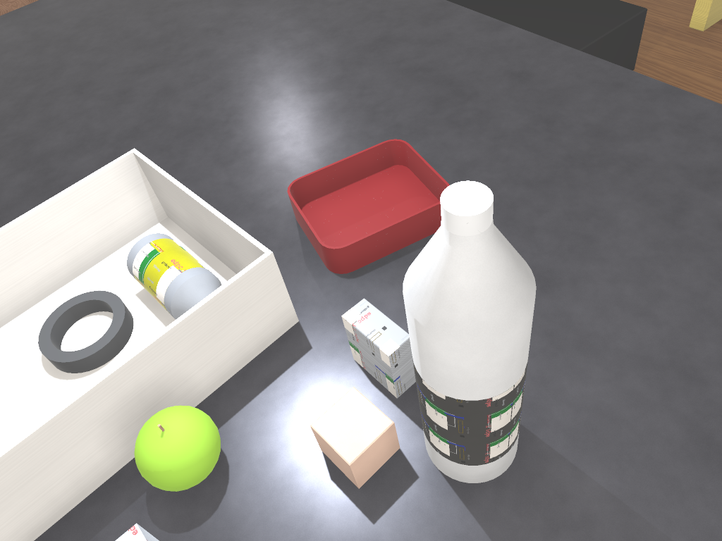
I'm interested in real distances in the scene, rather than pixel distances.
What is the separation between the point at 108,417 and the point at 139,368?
0.181 feet

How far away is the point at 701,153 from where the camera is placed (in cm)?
77.8

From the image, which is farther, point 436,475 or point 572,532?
point 436,475

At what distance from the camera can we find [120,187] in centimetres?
77.4

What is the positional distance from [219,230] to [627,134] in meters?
0.577

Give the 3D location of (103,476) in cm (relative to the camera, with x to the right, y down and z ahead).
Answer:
(-25.8, 20.6, 58.6)

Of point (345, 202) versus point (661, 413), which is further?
point (345, 202)

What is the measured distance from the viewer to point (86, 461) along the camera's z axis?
1.839 feet

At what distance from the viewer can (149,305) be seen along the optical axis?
73.9cm

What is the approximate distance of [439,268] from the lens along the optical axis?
35.7cm

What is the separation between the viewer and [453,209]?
330 mm

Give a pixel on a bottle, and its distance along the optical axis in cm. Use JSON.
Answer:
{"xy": [170, 273], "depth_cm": 67.5}

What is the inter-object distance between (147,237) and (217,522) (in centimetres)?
35.3

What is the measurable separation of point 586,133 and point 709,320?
0.339 meters

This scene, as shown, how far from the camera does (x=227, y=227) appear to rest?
65.1 cm

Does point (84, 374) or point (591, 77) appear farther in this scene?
point (591, 77)

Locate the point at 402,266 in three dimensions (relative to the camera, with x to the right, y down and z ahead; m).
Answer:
(0.051, -0.005, 0.724)

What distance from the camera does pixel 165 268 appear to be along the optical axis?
68.2 cm
